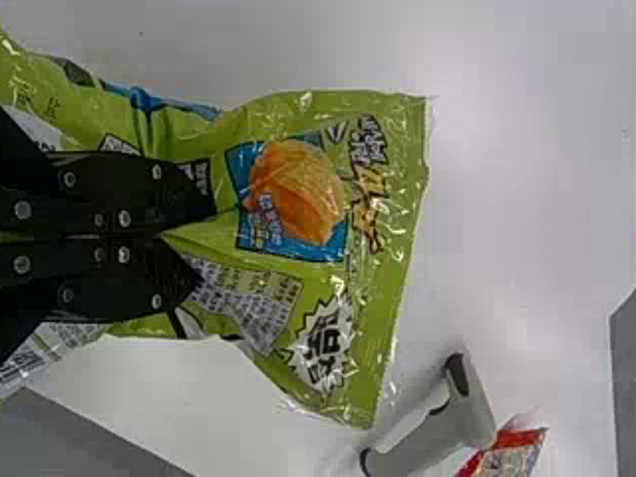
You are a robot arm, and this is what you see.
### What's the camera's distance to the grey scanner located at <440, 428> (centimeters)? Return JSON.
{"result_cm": 43.9}

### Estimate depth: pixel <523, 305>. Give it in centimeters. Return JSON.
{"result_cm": 50.8}

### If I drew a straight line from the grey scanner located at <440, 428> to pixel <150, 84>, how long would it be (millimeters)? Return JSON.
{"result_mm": 409}

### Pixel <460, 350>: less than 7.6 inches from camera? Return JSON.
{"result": false}

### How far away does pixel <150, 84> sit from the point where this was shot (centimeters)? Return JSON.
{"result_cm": 23.7}

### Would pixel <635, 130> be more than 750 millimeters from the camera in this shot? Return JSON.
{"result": false}

